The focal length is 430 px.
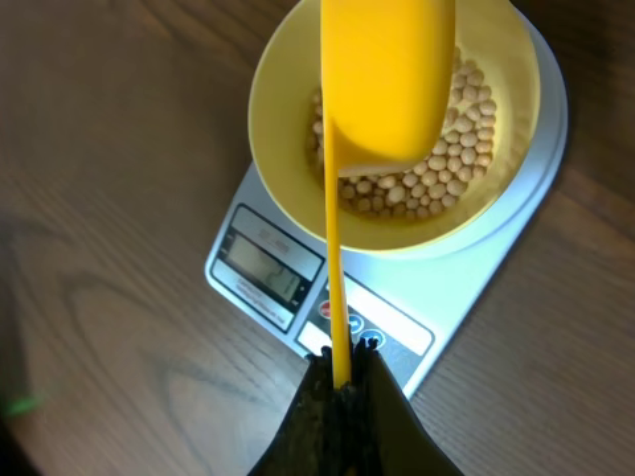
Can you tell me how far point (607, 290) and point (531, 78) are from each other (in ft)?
0.408

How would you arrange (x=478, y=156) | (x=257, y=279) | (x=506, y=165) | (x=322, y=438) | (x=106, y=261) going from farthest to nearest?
(x=106, y=261)
(x=257, y=279)
(x=478, y=156)
(x=506, y=165)
(x=322, y=438)

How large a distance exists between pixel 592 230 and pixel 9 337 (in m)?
0.454

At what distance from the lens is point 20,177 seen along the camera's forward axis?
382 mm

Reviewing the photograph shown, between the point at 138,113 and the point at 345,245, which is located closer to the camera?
the point at 345,245

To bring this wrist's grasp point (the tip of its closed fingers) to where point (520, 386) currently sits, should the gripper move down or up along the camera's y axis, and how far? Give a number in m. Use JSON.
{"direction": "down", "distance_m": 0.045}

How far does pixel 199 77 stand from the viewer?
0.308 metres

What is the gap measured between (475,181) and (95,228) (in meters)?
0.292

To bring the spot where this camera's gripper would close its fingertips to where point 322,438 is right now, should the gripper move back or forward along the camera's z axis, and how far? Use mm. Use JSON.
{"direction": "back", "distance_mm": 30}

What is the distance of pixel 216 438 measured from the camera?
300 millimetres

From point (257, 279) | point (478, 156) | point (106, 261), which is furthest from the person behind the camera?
point (106, 261)

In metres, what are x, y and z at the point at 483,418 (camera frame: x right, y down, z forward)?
(0.091, 0.099, 0.232)

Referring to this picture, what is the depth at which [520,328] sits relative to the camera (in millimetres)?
225

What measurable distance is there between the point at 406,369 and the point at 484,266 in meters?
0.069

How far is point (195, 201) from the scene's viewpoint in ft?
1.012

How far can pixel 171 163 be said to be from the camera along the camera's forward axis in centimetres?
31.7

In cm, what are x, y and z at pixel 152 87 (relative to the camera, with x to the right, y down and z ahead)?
(-12.3, -11.2, 32.4)

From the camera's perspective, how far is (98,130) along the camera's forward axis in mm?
346

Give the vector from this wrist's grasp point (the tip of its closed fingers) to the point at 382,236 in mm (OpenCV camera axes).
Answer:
(25, -35, 90)

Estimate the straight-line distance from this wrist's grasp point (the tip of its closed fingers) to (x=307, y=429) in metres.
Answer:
0.028

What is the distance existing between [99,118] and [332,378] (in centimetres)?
33.5

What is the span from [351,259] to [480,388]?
100 mm

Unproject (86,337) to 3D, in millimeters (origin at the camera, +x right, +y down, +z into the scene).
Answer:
(-184, 80, 349)

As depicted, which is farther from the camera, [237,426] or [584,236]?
[237,426]

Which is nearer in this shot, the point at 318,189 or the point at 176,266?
the point at 318,189

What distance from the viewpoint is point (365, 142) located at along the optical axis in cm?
10.2

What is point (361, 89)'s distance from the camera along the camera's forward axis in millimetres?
97
